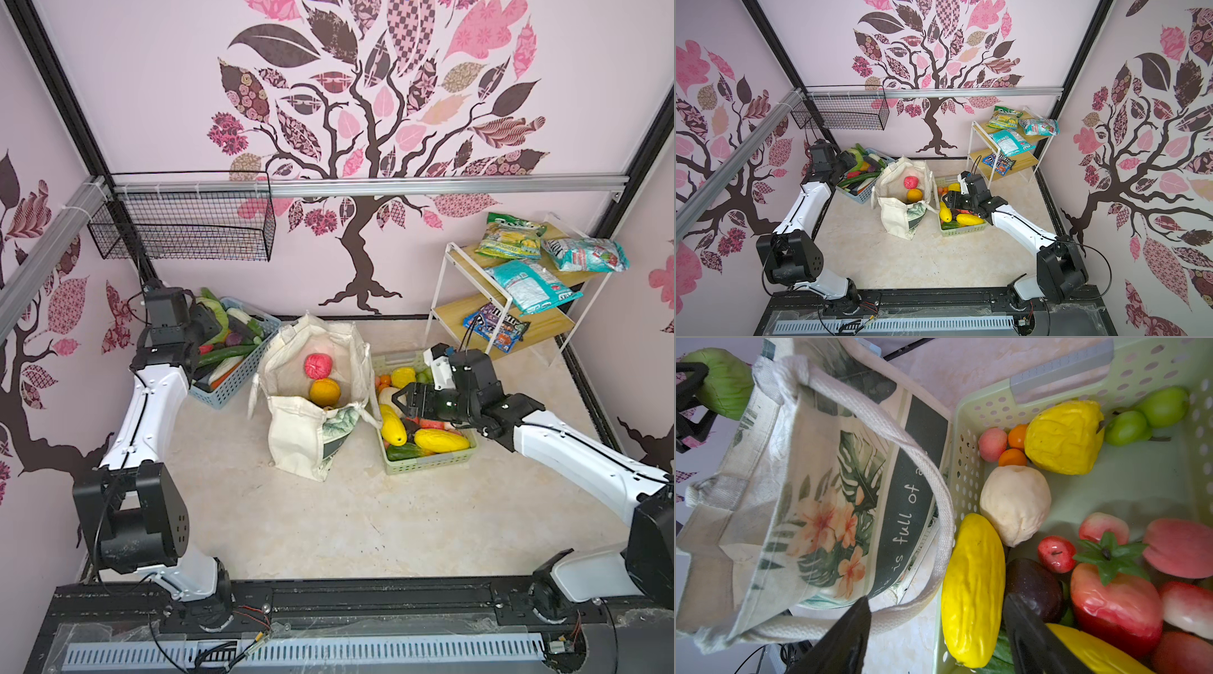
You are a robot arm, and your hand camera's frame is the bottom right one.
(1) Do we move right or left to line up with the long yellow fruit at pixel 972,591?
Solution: right
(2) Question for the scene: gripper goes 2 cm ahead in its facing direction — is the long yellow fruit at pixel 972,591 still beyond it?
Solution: yes
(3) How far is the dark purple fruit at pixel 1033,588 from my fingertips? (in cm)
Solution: 11
